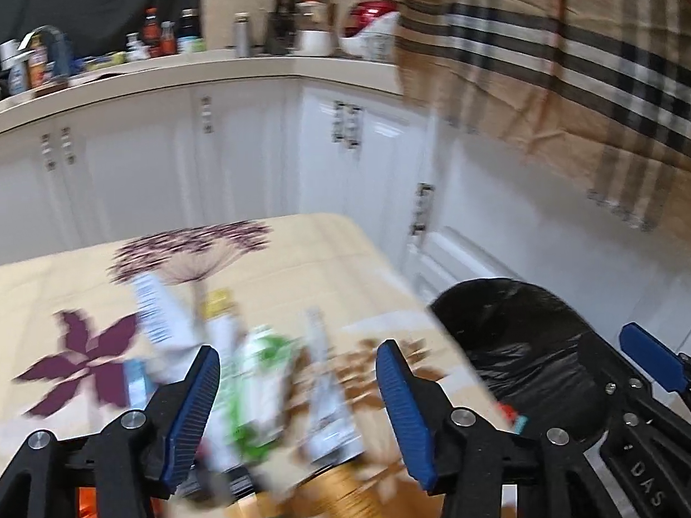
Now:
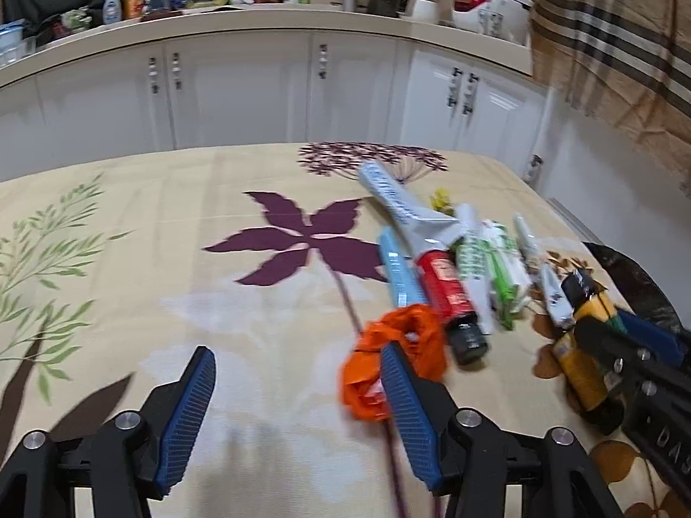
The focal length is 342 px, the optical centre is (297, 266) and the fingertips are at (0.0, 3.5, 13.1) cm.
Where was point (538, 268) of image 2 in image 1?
[313, 381]
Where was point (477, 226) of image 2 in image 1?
[231, 344]
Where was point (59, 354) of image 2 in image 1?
out of view
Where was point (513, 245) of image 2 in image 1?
[282, 357]
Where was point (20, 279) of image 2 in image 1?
out of view
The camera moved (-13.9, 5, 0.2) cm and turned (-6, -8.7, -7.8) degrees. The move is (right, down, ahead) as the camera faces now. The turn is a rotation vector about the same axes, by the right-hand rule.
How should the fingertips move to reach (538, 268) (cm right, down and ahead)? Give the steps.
In image 1: (313, 381)
Lens distortion: too large to triangulate
Estimated depth ≈ 19.9 cm
Right of the camera ≈ 17.1 cm
Down from the camera ≈ 0.1 cm
Offset = (right, down, depth) − fingertips = (17.1, 0.1, 19.9) − (0.0, 3.5, 13.1) = (17.1, -3.4, 6.8) cm
Between the fingers? no
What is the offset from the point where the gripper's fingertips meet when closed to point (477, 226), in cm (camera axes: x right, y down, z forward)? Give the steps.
In image 1: (231, 344)
Lens distortion: too large to triangulate
Estimated depth ≈ 21.2 cm
Right of the camera ≈ 12.5 cm
Down from the camera ≈ -2.8 cm
Offset = (right, down, depth) − fingertips = (12.5, -2.8, 21.2) − (0.0, 3.5, 13.1) = (12.5, -6.3, 8.1) cm
Between the fingers? no
